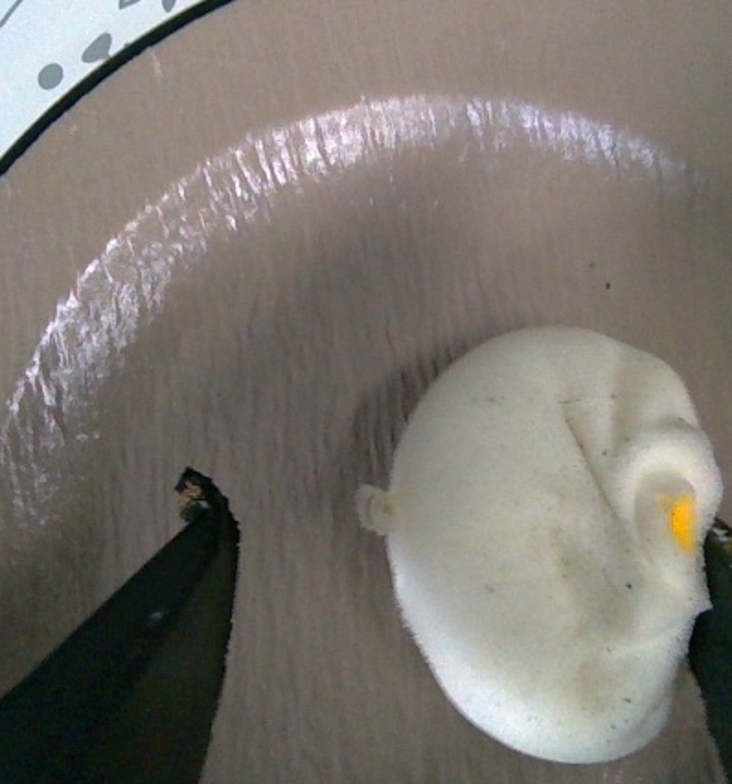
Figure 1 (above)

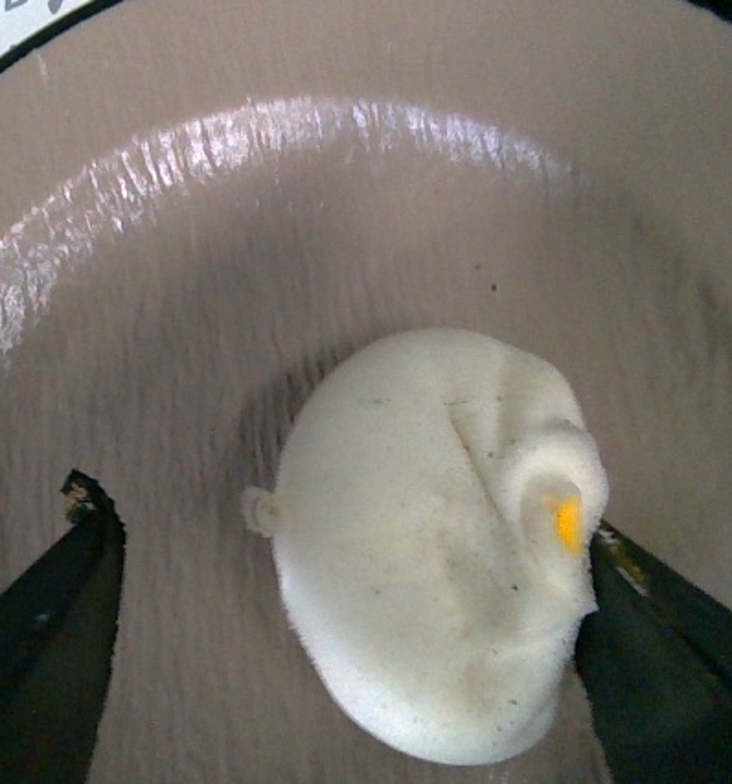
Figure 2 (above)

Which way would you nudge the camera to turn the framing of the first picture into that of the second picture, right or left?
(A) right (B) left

A

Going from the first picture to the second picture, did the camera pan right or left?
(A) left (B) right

B

